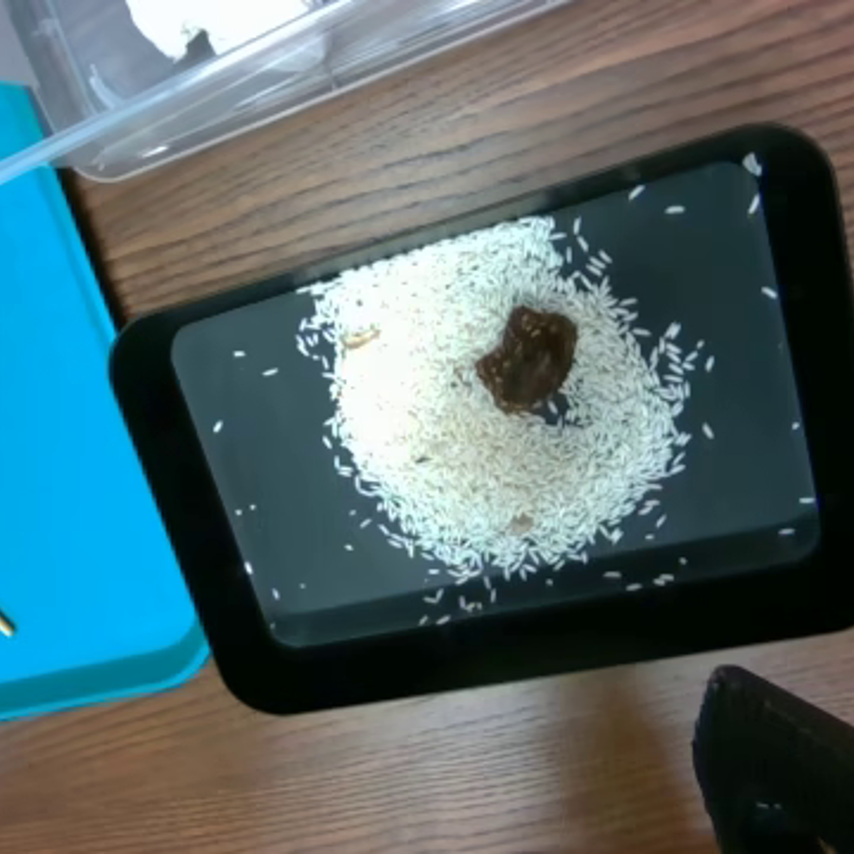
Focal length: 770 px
> The black tray at <323, 632> closer than 600 millimetres to the fingertips? True or false?
True
